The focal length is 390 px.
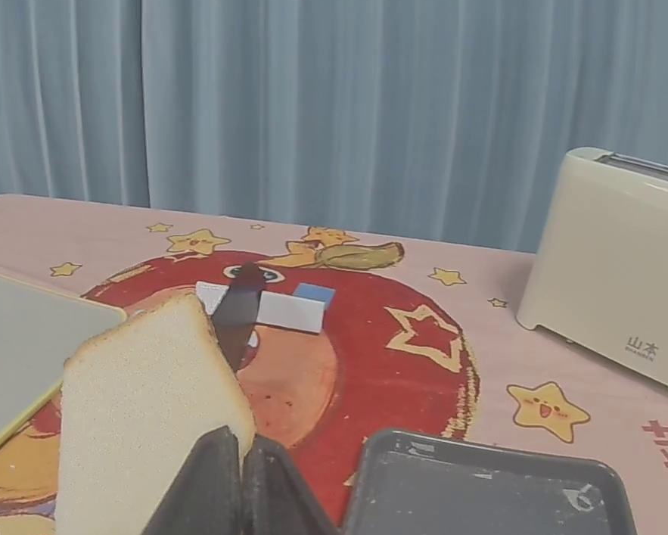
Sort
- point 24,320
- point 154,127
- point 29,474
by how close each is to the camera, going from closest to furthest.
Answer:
point 29,474
point 24,320
point 154,127

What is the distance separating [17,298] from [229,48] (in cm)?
84.9

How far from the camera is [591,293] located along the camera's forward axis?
311mm

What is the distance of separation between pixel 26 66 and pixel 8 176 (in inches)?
18.08

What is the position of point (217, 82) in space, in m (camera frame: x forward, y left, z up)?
(0.929, 0.291, 0.487)

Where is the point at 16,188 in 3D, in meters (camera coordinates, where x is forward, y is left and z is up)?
(1.178, 1.211, 0.294)

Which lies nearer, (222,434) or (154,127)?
(222,434)

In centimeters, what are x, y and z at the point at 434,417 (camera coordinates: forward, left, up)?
(25.9, -6.9, -9.9)

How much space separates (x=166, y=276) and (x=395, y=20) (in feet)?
2.612

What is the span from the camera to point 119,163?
1054 mm

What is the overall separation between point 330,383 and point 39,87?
4.546ft

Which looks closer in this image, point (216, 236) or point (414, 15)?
point (216, 236)

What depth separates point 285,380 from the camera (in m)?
0.277

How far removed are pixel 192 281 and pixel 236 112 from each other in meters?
0.740

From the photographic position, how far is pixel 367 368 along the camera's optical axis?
0.983ft

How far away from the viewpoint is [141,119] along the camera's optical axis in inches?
39.62

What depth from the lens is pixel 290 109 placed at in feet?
3.100

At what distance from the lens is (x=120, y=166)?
1.052 m

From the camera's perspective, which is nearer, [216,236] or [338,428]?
[338,428]

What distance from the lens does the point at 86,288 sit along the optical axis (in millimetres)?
351

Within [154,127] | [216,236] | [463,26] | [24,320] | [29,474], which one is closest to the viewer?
[29,474]

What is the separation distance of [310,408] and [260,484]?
0.190 metres

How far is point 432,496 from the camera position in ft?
0.657
